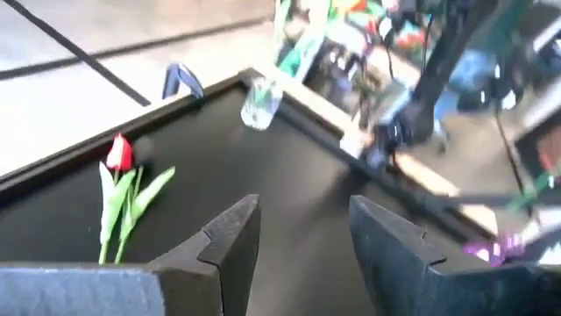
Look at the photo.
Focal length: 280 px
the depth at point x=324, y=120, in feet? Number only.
2.3
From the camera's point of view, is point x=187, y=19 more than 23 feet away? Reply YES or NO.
NO.
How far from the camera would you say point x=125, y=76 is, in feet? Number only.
6.2
